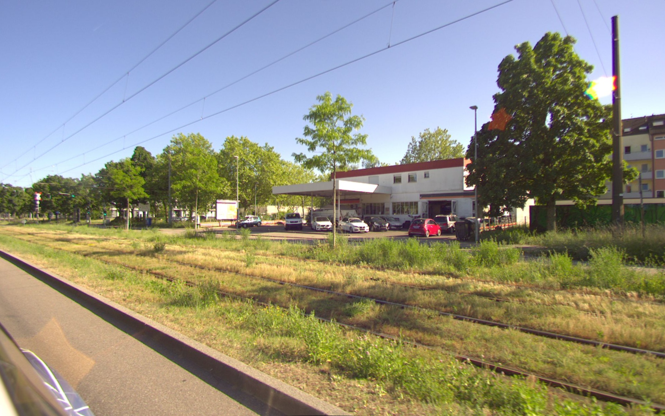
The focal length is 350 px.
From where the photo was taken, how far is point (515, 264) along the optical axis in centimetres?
919

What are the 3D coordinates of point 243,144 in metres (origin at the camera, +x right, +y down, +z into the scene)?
(-13.54, -9.86, 55.98)

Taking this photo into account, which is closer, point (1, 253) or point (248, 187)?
point (1, 253)

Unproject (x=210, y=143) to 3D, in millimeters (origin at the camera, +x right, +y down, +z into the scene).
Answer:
(-19900, -10590, 58946)

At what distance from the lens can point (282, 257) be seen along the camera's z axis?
11.6 meters

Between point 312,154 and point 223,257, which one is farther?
point 312,154

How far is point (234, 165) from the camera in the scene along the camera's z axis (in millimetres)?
51965

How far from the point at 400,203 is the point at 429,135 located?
86.5 feet

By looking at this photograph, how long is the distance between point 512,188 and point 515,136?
10.9ft

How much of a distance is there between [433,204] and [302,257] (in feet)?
106

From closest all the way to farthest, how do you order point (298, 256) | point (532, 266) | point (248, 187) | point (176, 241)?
1. point (532, 266)
2. point (298, 256)
3. point (176, 241)
4. point (248, 187)

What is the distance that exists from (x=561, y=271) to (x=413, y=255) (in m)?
3.61

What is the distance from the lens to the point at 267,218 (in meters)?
57.0

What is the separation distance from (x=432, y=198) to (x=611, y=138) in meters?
19.5

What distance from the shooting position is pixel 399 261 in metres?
10.0

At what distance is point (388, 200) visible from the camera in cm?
4227

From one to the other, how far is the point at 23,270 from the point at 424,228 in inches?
967

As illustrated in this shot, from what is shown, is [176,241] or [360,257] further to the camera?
[176,241]

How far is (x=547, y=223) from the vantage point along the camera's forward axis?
2462 centimetres

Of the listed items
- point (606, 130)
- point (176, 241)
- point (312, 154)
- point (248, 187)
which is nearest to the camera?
point (312, 154)

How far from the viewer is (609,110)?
2066 centimetres

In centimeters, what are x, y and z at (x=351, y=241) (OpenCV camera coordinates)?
(97, 135, 1376)

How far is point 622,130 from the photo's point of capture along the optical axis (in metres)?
17.9
